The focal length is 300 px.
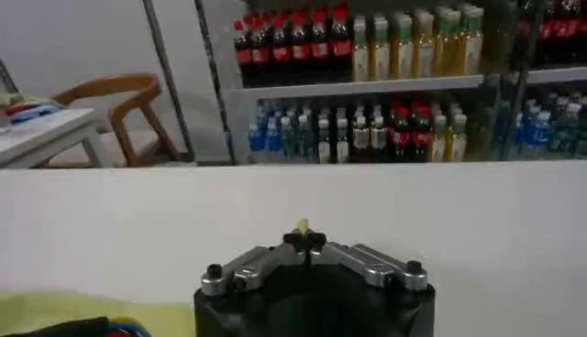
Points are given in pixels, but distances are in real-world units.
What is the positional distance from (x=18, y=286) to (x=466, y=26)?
3.947ft

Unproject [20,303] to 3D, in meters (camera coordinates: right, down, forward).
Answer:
(-0.271, 0.127, 0.296)

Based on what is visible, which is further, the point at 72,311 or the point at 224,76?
the point at 224,76

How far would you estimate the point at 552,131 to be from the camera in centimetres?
104.4

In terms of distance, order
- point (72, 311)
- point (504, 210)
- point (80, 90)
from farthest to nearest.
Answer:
point (80, 90) > point (504, 210) > point (72, 311)

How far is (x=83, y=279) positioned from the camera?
1.032ft

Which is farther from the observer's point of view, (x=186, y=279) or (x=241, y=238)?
(x=241, y=238)

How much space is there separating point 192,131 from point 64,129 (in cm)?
116.0

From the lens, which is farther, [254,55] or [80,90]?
[80,90]

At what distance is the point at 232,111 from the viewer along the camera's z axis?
3.704ft

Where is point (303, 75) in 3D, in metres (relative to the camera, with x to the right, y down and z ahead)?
(0.023, -0.372, 1.143)

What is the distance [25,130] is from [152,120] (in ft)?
2.028

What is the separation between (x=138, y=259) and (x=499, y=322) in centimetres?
34.4

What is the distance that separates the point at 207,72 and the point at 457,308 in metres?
1.803

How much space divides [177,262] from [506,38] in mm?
1025

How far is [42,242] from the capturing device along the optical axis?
1.238 ft

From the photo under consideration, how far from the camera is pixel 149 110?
138.5cm

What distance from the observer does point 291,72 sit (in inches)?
45.34

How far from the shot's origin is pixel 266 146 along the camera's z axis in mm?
1274

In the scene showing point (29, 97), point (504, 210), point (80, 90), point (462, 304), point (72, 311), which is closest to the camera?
point (462, 304)

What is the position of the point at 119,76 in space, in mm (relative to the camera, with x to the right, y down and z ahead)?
(-944, -521, 1603)

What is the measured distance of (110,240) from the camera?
36.5 centimetres

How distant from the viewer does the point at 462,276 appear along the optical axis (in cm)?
26.6
